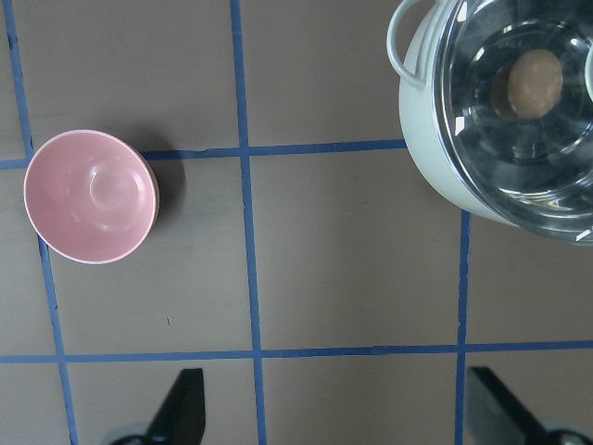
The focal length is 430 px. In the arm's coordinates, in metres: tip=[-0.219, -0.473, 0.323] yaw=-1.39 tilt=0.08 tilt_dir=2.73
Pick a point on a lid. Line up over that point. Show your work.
Lid: pixel (513, 78)
Spot straight below the gripper: (323, 225)
Offset right in the image ≈ 0.179 m
Offset up in the image ≈ 0.149 m
Image right, in the arm's axes = (cos(yaw), sin(yaw)) = (cos(-1.39), sin(-1.39)) = (0.180, -0.984)
Image up, in the arm's axes = (-sin(yaw), cos(yaw)) = (0.984, 0.180)
Move = offset right * image right + offset up * image up = 0.179 * (0.180, -0.984) + 0.149 * (0.984, 0.180) = (0.179, -0.149) m
Target = tip + move = (-0.219, -0.473) + (0.179, -0.149) = (-0.040, -0.622) m
Distance to move = sqrt(0.179^2 + (-0.149)^2) = 0.233 m
Lined up before the move (within 0.02 m)? 0.233 >= 0.02, so no
